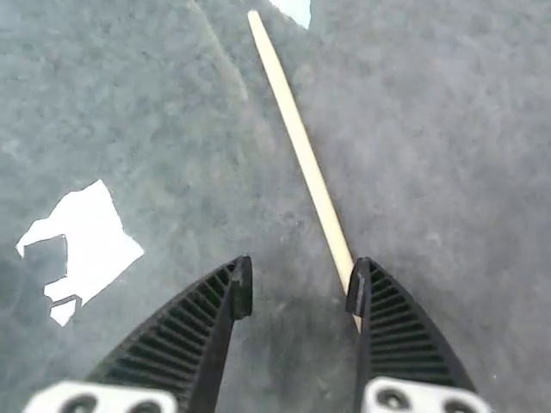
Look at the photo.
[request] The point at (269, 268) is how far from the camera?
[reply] Around 142 mm.
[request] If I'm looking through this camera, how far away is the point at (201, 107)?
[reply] Close to 147 mm.
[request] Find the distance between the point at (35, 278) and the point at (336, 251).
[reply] Looks like 110 mm.
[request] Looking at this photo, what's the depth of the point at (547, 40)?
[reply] The camera is 144 mm from the point at (547, 40).
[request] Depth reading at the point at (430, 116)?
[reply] I'd say 143 mm.
